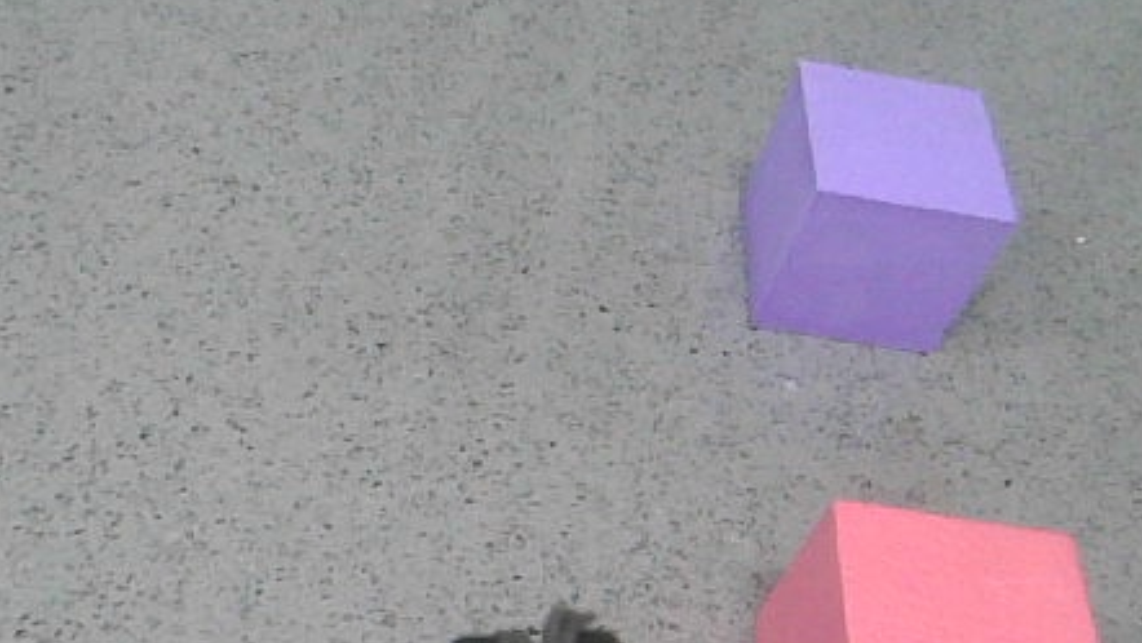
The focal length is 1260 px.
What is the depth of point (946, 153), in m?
0.384
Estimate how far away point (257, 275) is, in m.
0.386
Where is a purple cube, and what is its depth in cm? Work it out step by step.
Position in the image: (882, 210)
Edge pixels: (860, 339), (901, 79)
Span in the image = sqrt((901 - 860)^2 + (339 - 79)^2) = 263 px
True span ≈ 8.2 cm
Distance = focal length * true span / span in the image = 1260 * 8.2 / 263 = 39.3 cm
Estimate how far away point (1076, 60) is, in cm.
53.9
